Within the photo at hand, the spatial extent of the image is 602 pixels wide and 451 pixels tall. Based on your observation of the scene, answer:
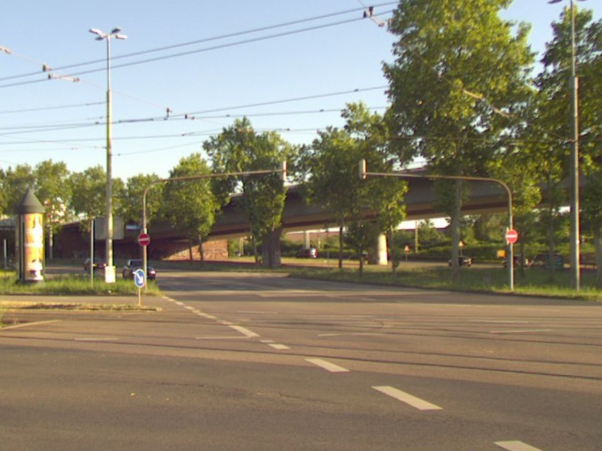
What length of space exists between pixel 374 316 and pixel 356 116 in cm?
3189

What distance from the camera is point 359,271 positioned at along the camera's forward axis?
6281cm

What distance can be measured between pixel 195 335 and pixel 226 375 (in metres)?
6.80

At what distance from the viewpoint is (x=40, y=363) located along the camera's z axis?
11.6 m

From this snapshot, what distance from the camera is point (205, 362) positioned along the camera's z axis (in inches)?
477

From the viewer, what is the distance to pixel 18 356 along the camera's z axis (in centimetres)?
1265

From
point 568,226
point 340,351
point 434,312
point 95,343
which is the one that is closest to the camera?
point 340,351

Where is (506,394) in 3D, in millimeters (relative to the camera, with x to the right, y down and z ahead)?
(2217, 1807, 9031)

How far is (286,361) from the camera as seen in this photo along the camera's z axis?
12.2 meters

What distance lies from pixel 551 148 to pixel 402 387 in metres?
45.1

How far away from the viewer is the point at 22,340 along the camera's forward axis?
1597cm

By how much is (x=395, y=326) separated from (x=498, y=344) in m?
4.86

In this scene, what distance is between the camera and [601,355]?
13378 mm

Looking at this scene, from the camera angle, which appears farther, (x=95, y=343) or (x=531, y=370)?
(x=95, y=343)

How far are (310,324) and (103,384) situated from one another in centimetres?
1115

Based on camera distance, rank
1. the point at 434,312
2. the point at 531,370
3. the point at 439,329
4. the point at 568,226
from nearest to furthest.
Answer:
the point at 531,370
the point at 439,329
the point at 434,312
the point at 568,226

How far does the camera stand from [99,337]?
54.4 ft

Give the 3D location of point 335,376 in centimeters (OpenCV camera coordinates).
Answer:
(42, 192, 1045)

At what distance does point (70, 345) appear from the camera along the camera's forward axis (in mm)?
14793

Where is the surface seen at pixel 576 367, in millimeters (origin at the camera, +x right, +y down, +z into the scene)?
(3784, 1955, 11691)

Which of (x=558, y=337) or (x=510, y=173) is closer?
(x=558, y=337)

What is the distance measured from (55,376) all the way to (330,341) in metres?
6.86

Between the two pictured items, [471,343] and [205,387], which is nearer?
[205,387]
